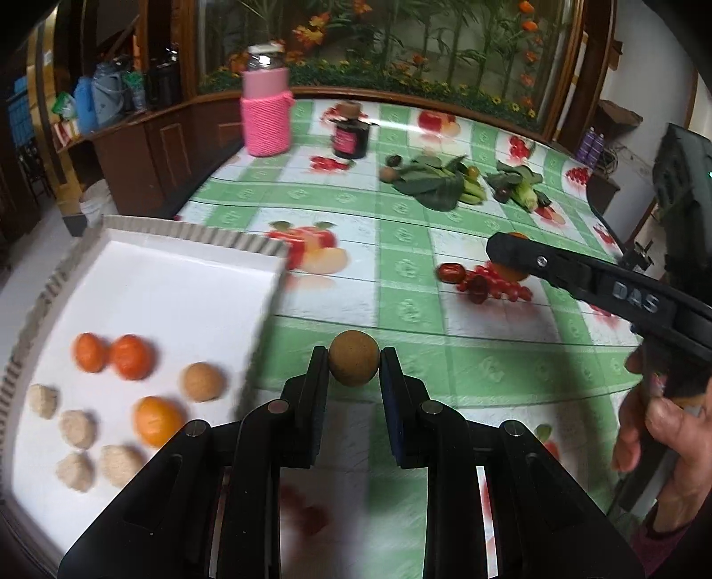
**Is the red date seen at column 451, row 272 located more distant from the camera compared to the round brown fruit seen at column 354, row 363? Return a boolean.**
true

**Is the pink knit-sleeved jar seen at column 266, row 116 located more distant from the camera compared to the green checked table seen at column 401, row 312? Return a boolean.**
true

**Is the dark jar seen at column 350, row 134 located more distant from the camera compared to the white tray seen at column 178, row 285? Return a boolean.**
true

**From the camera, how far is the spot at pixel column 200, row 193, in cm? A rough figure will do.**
31 centimeters

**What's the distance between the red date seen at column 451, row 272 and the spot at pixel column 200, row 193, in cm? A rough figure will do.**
32 centimeters

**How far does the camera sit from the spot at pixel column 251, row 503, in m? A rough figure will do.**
0.04 meters

